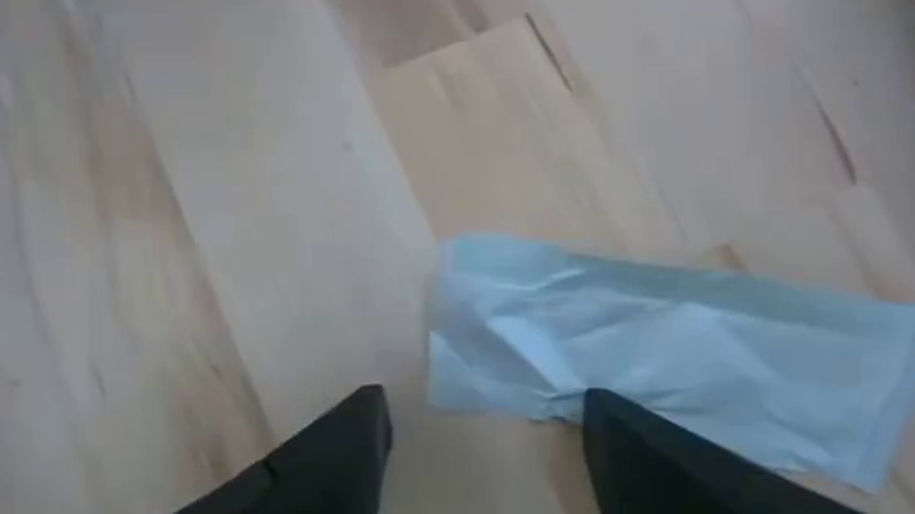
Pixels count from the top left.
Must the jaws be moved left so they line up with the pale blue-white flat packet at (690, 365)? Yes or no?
No.
